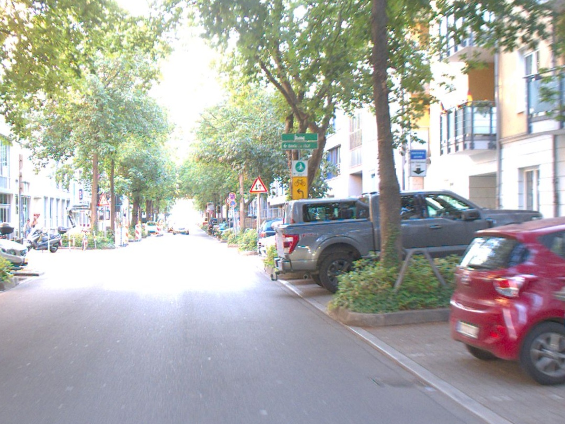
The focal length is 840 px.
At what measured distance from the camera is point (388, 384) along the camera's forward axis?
8.16 meters

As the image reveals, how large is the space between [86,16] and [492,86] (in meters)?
17.3

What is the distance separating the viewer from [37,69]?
23.1m

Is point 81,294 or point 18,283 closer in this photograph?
point 81,294

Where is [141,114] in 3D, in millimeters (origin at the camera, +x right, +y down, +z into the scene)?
(-7878, -5177, 46799)

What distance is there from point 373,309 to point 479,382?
4552 mm

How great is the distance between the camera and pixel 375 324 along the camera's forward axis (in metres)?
12.4

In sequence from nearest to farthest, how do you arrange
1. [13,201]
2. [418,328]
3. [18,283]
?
[418,328], [18,283], [13,201]

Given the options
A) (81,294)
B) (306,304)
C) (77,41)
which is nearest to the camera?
(306,304)

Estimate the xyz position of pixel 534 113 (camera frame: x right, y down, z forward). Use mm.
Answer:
(6033, -2254, 20846)

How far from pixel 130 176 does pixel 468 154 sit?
50.3m

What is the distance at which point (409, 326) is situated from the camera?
12.2m

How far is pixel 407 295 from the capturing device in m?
13.0

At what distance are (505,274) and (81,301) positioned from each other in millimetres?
9640

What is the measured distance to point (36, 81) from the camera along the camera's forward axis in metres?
23.8

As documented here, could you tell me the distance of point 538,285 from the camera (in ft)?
26.7

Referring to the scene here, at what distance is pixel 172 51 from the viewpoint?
22.3 metres

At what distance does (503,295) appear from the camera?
327 inches

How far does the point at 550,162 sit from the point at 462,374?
14277 mm

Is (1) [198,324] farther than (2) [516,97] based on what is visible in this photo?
No

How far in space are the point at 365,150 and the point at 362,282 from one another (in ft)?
99.8

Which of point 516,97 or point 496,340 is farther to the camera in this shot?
point 516,97

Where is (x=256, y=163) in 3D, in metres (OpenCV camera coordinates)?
(-1.11, -2.00, 36.71)
